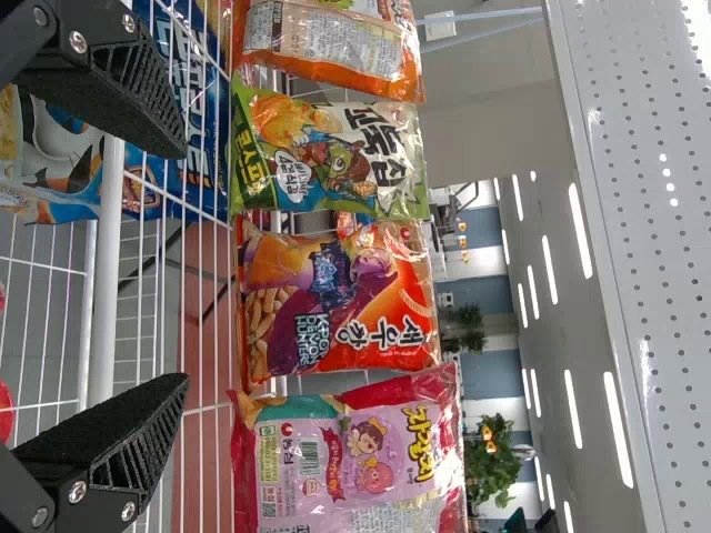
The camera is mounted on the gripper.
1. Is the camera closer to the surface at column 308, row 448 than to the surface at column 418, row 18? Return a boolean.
true
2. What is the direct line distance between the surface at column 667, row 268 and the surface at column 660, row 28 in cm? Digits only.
25.8
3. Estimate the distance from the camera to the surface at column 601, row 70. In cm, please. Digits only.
46.2
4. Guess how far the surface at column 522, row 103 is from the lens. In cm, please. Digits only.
168.3
